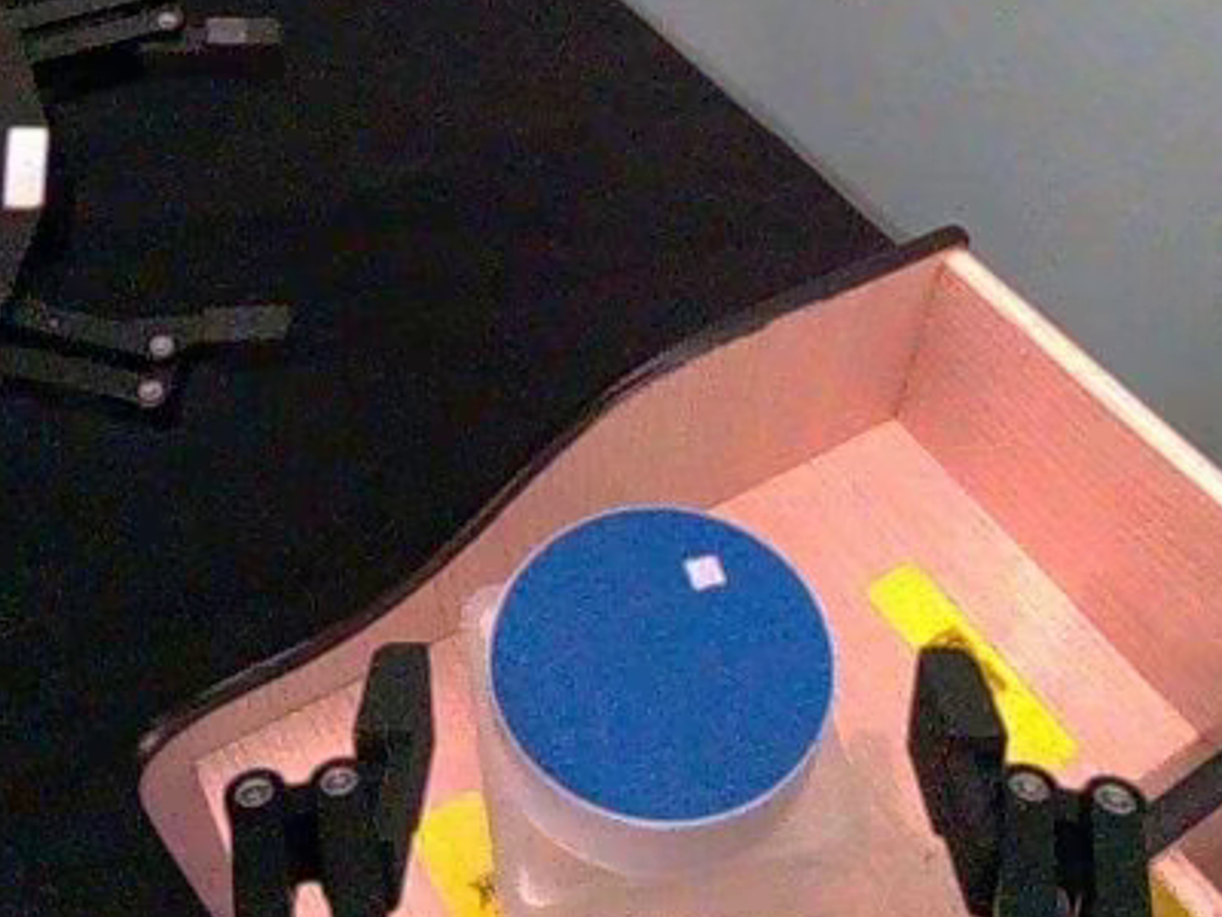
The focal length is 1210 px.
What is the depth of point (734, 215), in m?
0.472
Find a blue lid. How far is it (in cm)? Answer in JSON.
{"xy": [661, 670], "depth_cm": 17.0}
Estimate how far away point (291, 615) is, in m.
0.338
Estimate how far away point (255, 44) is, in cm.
28.8
